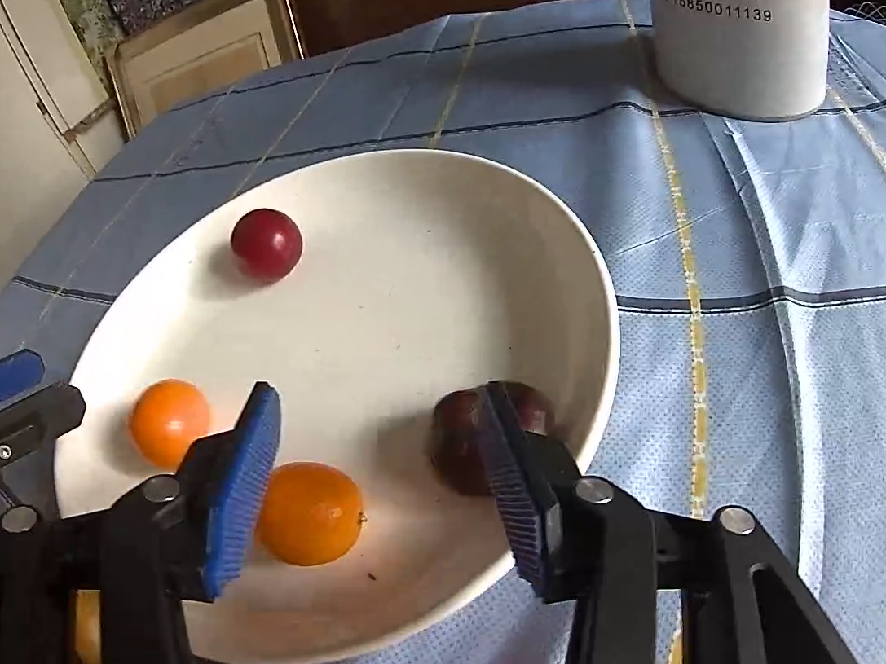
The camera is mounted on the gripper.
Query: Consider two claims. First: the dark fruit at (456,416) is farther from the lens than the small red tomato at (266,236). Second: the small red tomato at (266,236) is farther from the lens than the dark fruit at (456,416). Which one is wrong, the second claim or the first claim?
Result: The first claim
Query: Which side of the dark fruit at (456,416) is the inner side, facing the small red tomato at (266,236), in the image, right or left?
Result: Left
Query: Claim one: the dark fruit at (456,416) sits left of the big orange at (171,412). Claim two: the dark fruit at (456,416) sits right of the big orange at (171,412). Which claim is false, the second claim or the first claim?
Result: The first claim
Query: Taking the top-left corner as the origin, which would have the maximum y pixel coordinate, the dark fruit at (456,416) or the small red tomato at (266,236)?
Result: The dark fruit
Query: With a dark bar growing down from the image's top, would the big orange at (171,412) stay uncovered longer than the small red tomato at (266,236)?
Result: Yes
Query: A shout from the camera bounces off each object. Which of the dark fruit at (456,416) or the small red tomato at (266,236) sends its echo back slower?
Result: The small red tomato
